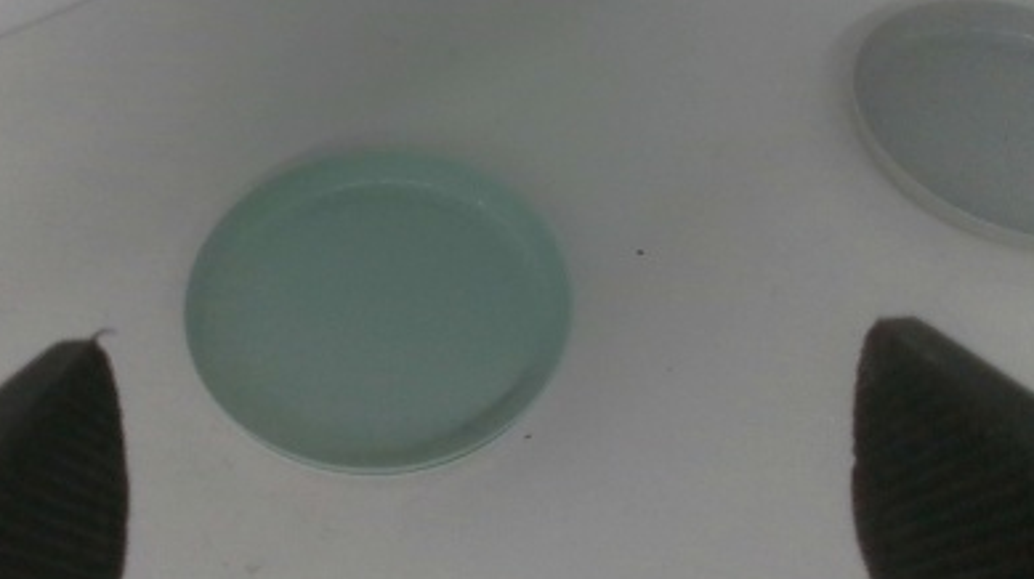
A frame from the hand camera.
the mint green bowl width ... 185 millimeters
